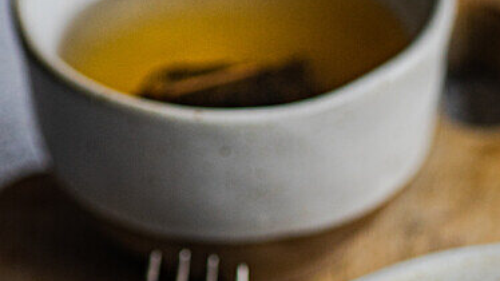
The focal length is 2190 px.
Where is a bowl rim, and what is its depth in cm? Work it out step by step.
Pixel: (246, 111)
Endpoints: (8, 6), (453, 6)
Apparent size = 453 - 8 = 445 px
Real size: about 9.4 cm
Distance = focal length * real size / apparent size = 2190 * 9.4 / 445 = 46.3 cm
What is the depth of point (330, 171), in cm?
46.1
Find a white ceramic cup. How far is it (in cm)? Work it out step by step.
Pixel: (237, 142)
Endpoints: (26, 54), (440, 84)
Apparent size = sqrt((440 - 26)^2 + (84 - 54)^2) = 415 px
Real size: about 8.8 cm
Distance = focal length * real size / apparent size = 2190 * 8.8 / 415 = 46.4 cm
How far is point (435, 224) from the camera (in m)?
0.506
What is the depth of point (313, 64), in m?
0.495
